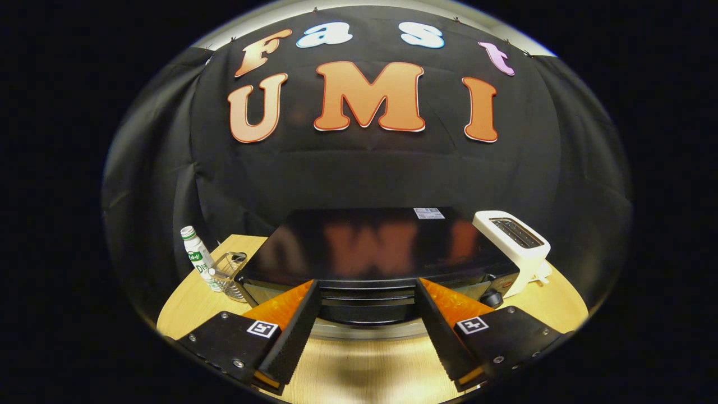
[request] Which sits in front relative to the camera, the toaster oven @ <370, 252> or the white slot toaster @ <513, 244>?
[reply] The toaster oven is nearer.
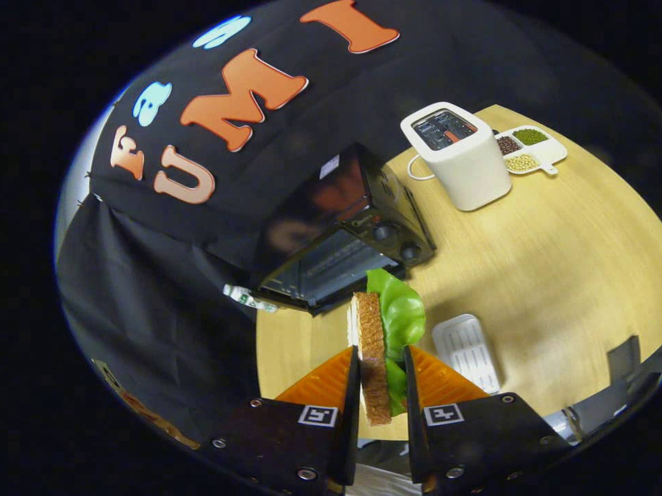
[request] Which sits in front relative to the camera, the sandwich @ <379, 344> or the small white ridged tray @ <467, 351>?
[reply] The sandwich is nearer.
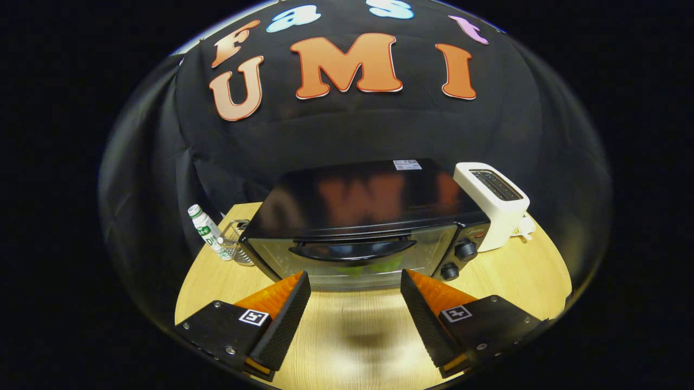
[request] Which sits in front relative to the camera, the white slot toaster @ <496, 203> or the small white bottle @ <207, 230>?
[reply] The white slot toaster is nearer.
